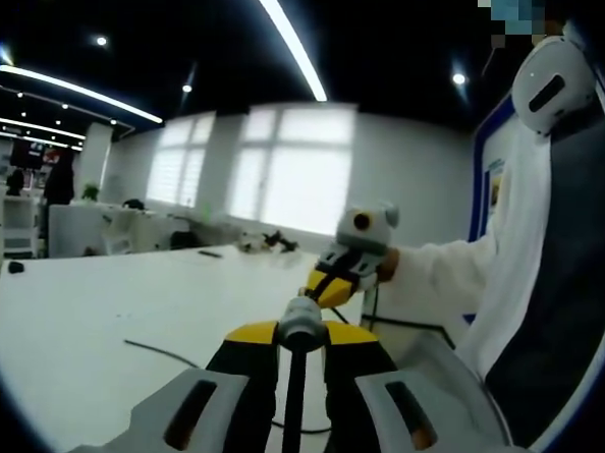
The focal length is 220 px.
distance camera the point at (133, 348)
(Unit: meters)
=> Roughly 0.33 m
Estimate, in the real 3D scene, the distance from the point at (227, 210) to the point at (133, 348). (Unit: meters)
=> Roughly 2.67 m
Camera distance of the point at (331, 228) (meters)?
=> Roughly 2.49 m
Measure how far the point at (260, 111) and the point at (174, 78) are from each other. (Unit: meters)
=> Roughly 1.59 m
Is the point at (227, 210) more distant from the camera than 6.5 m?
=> No
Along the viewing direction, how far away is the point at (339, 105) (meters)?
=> Roughly 2.44 m
